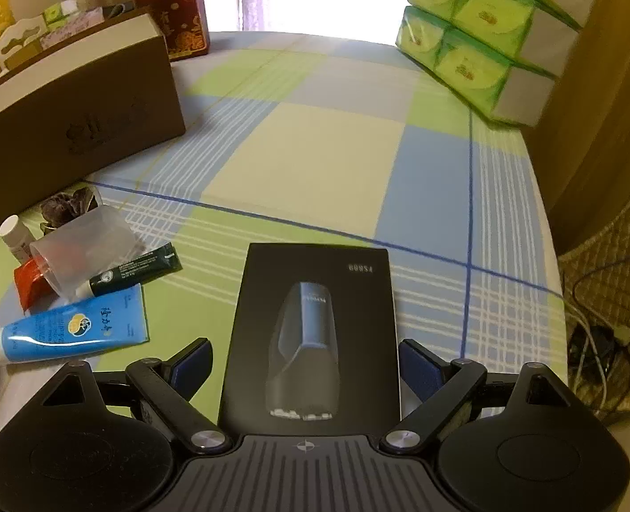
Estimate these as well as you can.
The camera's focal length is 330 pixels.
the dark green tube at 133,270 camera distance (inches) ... 8.3
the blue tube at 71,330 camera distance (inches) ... 7.0
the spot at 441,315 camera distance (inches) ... 8.2
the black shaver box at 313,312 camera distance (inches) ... 5.2
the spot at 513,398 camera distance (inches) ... 2.6
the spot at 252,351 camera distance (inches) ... 4.8
